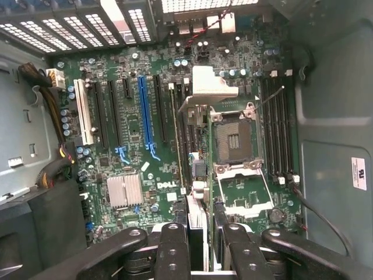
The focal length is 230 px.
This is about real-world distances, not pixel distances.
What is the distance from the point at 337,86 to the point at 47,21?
296mm

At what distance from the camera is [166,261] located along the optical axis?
80mm

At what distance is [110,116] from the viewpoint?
312 millimetres

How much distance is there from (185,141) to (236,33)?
160 mm

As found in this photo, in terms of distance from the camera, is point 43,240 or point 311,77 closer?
point 43,240

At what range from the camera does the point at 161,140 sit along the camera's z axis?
1.033 ft

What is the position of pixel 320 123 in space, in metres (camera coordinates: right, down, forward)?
(0.162, -0.023, 0.273)

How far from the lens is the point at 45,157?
278 millimetres

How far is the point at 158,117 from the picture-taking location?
308 millimetres

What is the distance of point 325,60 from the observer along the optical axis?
0.25 meters

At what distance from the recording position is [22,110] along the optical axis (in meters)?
0.25

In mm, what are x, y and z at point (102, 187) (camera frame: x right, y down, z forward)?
(-117, 62, 320)

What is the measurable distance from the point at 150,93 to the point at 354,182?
25.5cm

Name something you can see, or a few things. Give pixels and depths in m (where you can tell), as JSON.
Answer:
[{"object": "motherboard", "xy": [133, 133], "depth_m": 0.316}, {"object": "open CPU socket", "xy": [233, 140], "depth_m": 0.319}, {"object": "gpu", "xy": [199, 175]}]

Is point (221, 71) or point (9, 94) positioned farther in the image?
point (221, 71)

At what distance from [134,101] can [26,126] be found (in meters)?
0.13

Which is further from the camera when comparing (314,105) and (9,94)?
(314,105)

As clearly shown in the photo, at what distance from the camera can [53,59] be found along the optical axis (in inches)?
11.97
